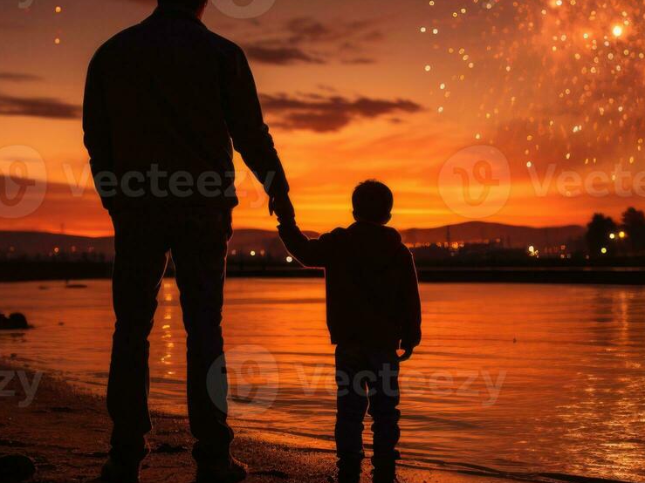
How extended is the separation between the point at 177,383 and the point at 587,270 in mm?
68741

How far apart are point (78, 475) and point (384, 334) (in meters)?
1.91

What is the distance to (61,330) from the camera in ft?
73.8

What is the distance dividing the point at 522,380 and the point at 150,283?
729cm

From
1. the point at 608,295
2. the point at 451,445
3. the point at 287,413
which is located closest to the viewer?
the point at 451,445

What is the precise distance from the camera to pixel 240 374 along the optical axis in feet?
39.2

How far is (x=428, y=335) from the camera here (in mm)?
19673

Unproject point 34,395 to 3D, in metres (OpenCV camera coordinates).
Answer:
(-3.06, 1.63, 9.53)

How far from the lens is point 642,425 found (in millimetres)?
7653

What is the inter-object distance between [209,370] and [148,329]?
40cm

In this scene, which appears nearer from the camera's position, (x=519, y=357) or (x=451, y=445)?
(x=451, y=445)

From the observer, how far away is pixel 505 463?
20.2 ft

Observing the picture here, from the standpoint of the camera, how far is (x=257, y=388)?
10413 mm

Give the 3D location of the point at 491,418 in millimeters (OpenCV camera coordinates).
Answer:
(1507, 1582, 8105)

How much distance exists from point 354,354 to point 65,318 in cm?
2527

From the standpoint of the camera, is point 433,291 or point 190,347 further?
point 433,291

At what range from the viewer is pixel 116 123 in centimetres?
484

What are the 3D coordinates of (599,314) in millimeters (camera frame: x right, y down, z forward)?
(8244, 2167, 27066)

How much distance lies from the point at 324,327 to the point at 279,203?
17.9m

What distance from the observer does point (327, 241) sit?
514 cm

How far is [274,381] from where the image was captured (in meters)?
11.2

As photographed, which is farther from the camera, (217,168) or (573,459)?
(573,459)

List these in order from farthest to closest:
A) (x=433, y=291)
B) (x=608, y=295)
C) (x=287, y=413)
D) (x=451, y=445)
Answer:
(x=433, y=291)
(x=608, y=295)
(x=287, y=413)
(x=451, y=445)
